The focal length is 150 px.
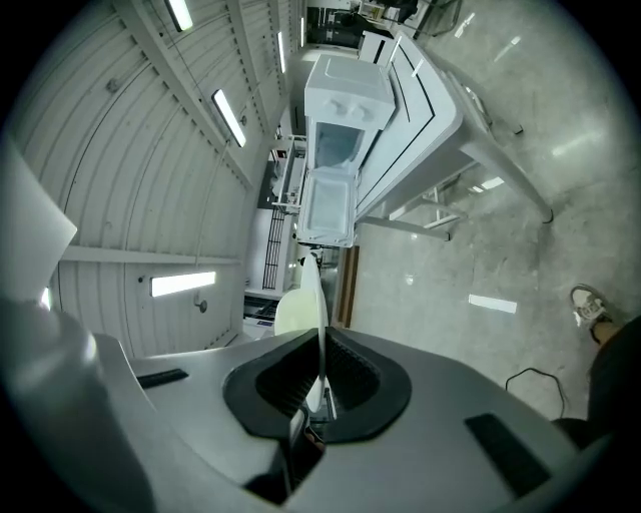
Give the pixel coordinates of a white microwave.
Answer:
(338, 131)

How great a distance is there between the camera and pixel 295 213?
375.0 centimetres

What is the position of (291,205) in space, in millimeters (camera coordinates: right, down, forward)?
(-682, -1091, 3188)

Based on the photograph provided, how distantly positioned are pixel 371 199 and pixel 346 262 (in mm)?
2994

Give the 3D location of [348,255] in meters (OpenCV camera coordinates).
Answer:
(0.570, 0.005, 3.440)

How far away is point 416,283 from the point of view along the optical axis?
1.29 meters

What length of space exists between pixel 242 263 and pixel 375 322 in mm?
3285

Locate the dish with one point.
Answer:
(315, 292)

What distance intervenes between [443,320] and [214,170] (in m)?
3.73

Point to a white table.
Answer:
[432, 111]

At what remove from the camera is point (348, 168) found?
27.46 inches

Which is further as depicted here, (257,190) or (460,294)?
(257,190)

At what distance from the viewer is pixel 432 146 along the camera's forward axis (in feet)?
0.68

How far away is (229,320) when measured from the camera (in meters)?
3.37

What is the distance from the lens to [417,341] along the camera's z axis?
1120mm

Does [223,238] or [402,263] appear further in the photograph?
[223,238]

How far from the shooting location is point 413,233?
141.2cm

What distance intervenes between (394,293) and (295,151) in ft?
13.90

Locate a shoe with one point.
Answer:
[588,302]

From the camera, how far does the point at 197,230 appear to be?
6.914 feet

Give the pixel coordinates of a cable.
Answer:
(531,369)

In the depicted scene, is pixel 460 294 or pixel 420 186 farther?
pixel 460 294
